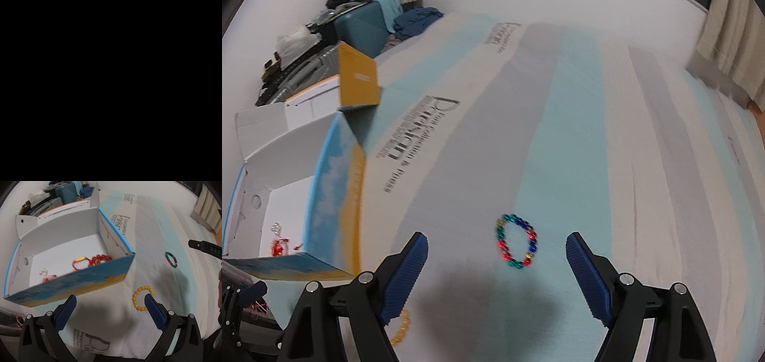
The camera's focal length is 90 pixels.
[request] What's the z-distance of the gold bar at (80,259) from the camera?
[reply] About 0.255 meters.
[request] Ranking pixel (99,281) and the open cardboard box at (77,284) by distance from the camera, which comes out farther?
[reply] Pixel (99,281).
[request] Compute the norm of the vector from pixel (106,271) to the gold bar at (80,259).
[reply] About 0.143 meters.
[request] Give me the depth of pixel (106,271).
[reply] About 0.148 meters.
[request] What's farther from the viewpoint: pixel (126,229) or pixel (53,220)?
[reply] Pixel (126,229).
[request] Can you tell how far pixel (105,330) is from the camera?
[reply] About 0.174 meters.
